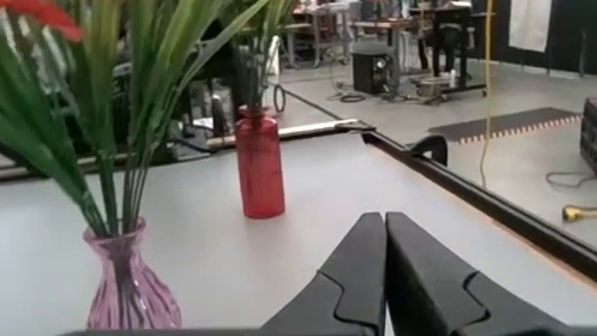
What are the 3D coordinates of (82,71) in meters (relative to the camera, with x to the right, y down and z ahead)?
(-0.122, -0.055, 0.268)

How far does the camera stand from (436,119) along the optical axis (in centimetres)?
438.4

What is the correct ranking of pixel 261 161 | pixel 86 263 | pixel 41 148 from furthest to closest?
pixel 261 161, pixel 86 263, pixel 41 148

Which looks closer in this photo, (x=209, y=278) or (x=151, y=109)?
(x=151, y=109)

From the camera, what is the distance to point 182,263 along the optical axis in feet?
1.543

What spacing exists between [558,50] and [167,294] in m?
6.697

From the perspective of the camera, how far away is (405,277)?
8.0 cm

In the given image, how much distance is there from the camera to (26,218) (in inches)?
23.68

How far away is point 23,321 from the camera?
0.401 meters

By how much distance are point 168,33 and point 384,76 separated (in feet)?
18.534

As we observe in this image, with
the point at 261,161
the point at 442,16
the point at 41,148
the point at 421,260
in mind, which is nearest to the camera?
the point at 421,260

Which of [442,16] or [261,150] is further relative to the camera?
[442,16]

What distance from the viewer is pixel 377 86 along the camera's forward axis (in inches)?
224.14

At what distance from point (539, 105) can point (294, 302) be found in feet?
17.501

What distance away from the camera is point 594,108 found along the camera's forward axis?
2871 mm

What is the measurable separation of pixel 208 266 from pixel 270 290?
0.081 metres

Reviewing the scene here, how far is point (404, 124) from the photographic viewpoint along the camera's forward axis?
4.232 metres

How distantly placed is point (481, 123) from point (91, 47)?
4.271 meters

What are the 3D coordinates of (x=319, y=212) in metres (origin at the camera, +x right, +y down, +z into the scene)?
(0.027, 0.054, 0.556)

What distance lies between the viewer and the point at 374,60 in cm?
562.6

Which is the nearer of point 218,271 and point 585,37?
point 218,271

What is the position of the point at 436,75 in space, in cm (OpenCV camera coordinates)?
(171.3, -114.2, 546.6)

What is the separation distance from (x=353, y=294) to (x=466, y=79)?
19.719 ft
